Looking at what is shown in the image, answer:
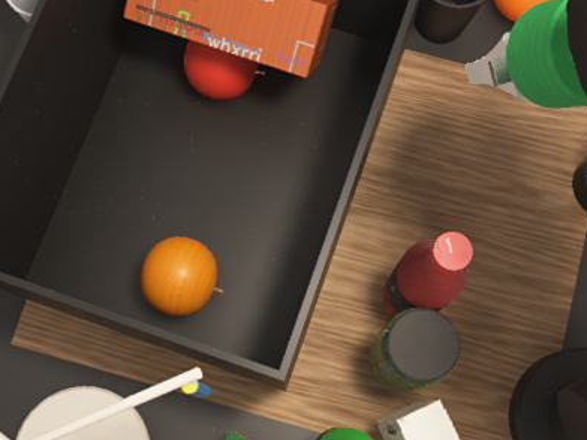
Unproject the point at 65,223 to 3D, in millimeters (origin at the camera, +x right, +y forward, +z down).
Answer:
(-241, 888, 4)

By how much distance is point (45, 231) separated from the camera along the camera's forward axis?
885 mm

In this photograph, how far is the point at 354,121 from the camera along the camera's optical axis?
91.6 centimetres

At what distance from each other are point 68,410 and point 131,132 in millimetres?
300

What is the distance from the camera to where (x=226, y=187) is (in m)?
0.898

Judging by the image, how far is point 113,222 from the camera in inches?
34.99

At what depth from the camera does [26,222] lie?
2.708 ft

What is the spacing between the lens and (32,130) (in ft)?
2.523

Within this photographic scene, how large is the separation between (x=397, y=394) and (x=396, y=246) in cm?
15.4

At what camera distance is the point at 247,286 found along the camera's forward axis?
87.3cm

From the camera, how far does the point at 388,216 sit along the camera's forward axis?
89.4 centimetres

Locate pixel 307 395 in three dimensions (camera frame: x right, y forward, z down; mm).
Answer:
(15, 849, 179)

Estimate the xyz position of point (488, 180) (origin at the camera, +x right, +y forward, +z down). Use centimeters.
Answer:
(21.0, 90.4, -4.2)

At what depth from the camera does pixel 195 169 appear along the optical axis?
90.3 centimetres
